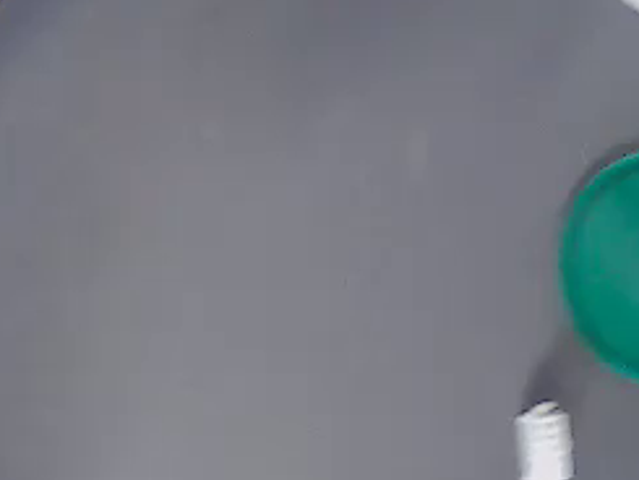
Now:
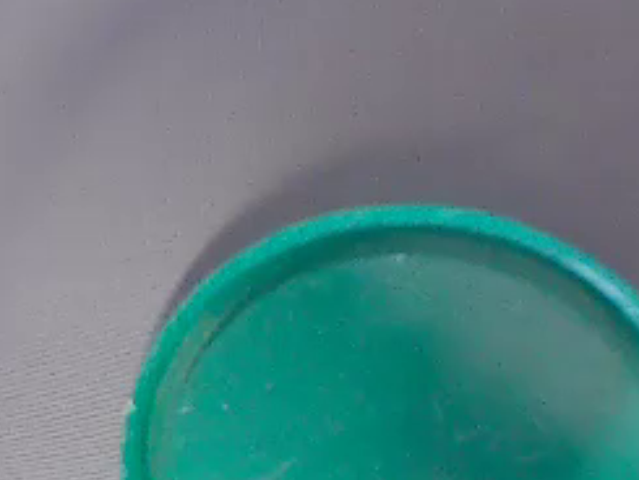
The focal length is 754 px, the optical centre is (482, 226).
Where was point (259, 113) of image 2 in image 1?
[603, 119]
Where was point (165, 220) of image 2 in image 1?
[569, 155]
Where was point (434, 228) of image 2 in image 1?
out of view
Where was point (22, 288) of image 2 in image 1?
[494, 180]
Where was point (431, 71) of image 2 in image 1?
out of view
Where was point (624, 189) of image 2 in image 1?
out of view
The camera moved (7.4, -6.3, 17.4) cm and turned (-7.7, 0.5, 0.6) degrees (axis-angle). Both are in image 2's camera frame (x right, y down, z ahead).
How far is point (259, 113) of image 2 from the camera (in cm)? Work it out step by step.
In image 1: (603, 119)
Lens distortion: too large to triangulate
Depth ≈ 10.0 cm
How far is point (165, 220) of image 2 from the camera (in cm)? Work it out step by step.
In image 1: (569, 155)
Lens distortion: too large to triangulate
Depth ≈ 9.7 cm
